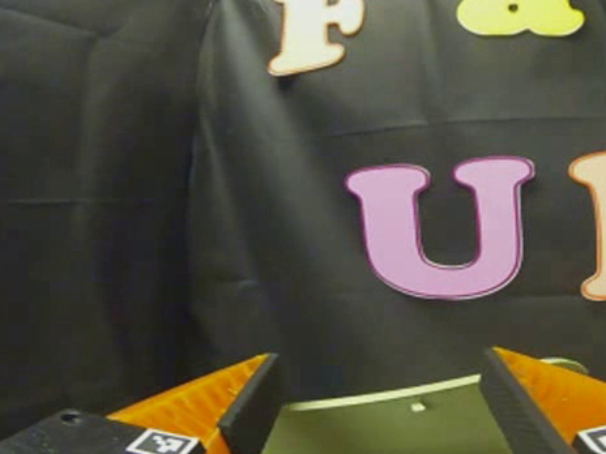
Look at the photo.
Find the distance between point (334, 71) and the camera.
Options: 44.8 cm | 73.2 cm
73.2 cm
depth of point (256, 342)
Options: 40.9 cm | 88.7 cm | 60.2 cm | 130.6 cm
88.7 cm
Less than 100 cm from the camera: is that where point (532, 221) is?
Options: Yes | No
Yes
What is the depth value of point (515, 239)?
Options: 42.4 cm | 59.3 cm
59.3 cm
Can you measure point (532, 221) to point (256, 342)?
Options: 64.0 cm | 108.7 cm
64.0 cm
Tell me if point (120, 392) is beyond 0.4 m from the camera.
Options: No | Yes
Yes
